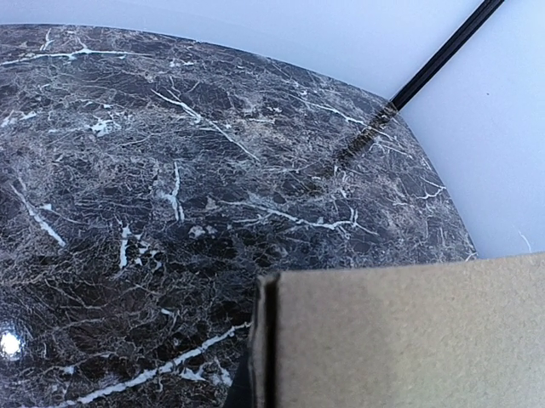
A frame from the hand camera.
farther from viewpoint the surface at (173,264) vs the surface at (225,229) - The surface at (225,229)
the surface at (497,227) camera distance - 553 mm
the surface at (208,359) camera range - 212 mm
camera proximity the surface at (443,65) vs the surface at (220,273) - The surface at (220,273)
measured depth of the surface at (367,150) - 508 mm
